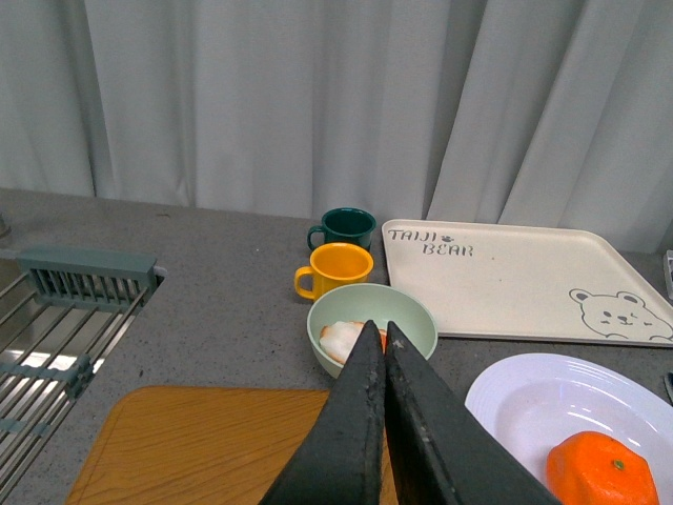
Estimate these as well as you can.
Point column 238, row 97 is at a depth of 628 mm.
In camera coordinates, point column 119, row 77 has a depth of 620 mm.
Point column 450, row 458 and point column 556, row 244 are 735 mm apart.
From the viewpoint of this photo, point column 556, row 244 is 703 mm away.
From the lens, point column 495, row 445 is about 64 mm away.
The direct distance between point column 119, row 77 and point column 495, row 445 works out to 720 mm.
